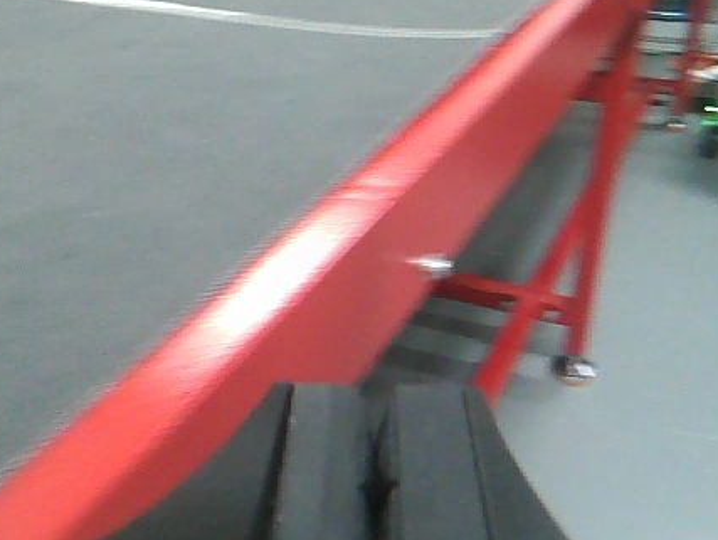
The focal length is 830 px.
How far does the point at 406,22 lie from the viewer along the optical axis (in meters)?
0.715

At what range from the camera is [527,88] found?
715 millimetres

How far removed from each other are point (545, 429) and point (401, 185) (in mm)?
1158

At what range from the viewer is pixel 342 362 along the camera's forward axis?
447 mm

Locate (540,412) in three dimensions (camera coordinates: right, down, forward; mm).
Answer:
(338, 266, 1551)

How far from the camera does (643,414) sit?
60.49 inches

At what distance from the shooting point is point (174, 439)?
27.5 cm

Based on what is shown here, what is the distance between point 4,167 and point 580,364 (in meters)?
1.354

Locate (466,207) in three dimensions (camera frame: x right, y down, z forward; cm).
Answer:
(8.3, -4.8, 64.3)

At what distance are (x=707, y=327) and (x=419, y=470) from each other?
5.964ft

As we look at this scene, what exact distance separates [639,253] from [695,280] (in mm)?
156

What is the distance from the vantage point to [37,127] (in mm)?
540

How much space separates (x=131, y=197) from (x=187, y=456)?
196 millimetres

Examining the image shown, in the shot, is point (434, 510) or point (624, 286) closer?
point (434, 510)

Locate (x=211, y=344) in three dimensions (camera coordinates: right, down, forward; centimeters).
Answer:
(-5.6, 2.8, 31.6)

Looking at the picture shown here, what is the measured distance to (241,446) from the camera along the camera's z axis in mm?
103

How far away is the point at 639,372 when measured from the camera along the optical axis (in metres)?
1.637

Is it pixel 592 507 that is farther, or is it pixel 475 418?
pixel 592 507

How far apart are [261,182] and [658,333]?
4.830 feet

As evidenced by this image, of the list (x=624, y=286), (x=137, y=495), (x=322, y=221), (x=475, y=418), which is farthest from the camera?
(x=624, y=286)

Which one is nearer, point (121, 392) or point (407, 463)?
point (407, 463)

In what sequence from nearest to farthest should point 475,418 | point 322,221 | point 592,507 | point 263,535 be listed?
point 263,535, point 475,418, point 322,221, point 592,507

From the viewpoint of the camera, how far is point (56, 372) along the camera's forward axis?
30.9 centimetres
